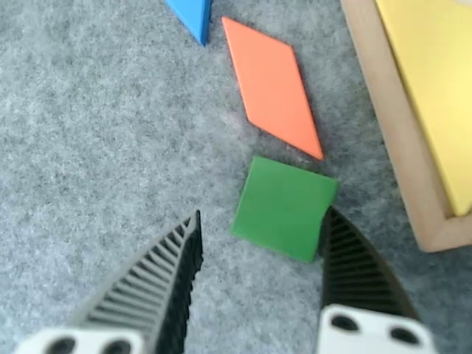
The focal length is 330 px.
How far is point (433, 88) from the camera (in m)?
0.12
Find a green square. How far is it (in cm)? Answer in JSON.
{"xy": [284, 208], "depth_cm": 13.5}
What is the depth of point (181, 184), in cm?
15.7
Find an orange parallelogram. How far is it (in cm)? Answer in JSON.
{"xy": [273, 86], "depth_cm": 13.8}
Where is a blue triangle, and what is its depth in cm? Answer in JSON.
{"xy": [190, 14], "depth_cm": 15.0}
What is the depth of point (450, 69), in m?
0.12
